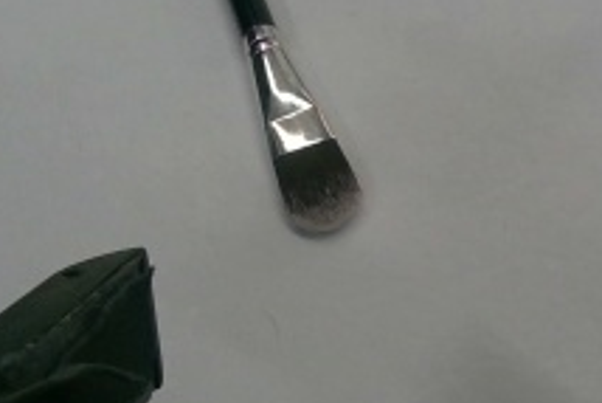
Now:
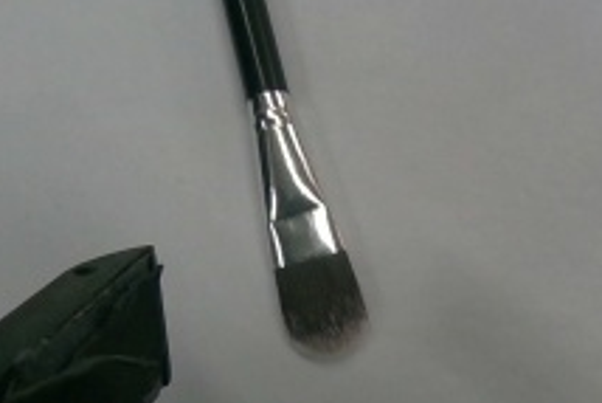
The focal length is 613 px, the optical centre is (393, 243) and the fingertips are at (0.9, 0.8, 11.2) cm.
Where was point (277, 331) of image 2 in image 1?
[277, 212]
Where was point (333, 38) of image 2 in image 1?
out of view
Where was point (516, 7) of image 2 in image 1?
out of view
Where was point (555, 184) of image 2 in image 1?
[517, 75]
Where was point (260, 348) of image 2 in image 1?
[262, 233]
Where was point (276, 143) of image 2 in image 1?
[269, 60]
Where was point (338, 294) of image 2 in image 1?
[332, 172]
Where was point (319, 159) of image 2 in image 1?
[306, 74]
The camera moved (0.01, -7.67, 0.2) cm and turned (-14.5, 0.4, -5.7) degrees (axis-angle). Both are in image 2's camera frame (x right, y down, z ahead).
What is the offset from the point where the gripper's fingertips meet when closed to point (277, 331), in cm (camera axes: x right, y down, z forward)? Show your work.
Match in image 1: (277, 212)
Lens distortion: small
Without the rotation = (277, 212) rotated by (14.5, -0.4, 5.7) degrees = (279, 39)
Shift in y = 39 - 331 = -292 px
Pixels from centre = 39 - 243 = -204 px
Depth = (focal length * move down - pixels from centre * move ahead) / shift = (613 * (-7.67) - (-204) * 0.2) / (-292) = (-4701.71 - (-40.8)) / (-292) = -4660.91 / (-292) = 16.0 cm
Right of the camera = (x - centre x) * depth / focal length = (277 - 393) * 16.0 / 613 = -3.0 cm
Down from the camera = (y - centre y) * depth / focal length = (331 - 243) * 16.0 / 613 = 2.3 cm
Offset = (right, down, depth) - fingertips = (-3.0, 2.3, 16.0) - (0.9, 0.8, 11.2) = (-3.9, 1.5, 4.8) cm
If I closed now, would that point be between the fingertips? no
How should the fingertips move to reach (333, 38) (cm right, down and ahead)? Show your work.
Match in image 1: out of view, so can't triangulate
Depth ~ 17.5 cm
Right of the camera = (x - centre x) * depth / focal length = (333 - 393) * 17.5 / 613 = -1.7 cm
Down from the camera = (y - centre y) * depth / focal length = (38 - 243) * 17.5 / 613 = -5.9 cm
Offset = (right, down, depth) - fingertips = (-1.7, -5.9, 17.5) - (0.9, 0.8, 11.2) = (-2.6, -6.7, 6.3) cm
If I closed now, would that point be between the fingertips? no
